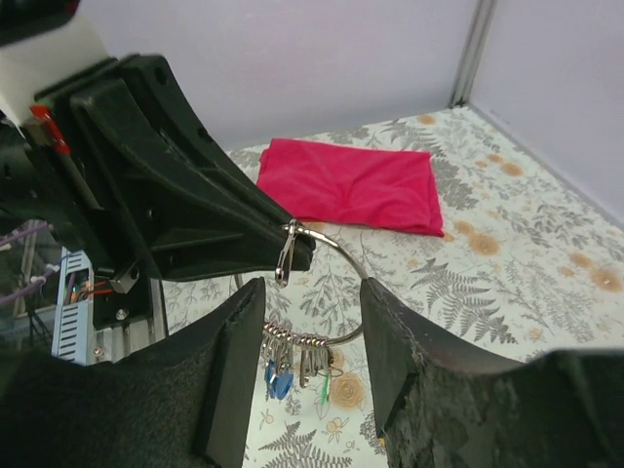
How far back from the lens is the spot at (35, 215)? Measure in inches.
7.8 inches

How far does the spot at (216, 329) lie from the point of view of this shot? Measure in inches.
3.7 inches

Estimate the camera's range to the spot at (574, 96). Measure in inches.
26.0 inches

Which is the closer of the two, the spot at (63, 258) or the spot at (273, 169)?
The spot at (63, 258)

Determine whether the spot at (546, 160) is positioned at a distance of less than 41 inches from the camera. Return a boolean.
True

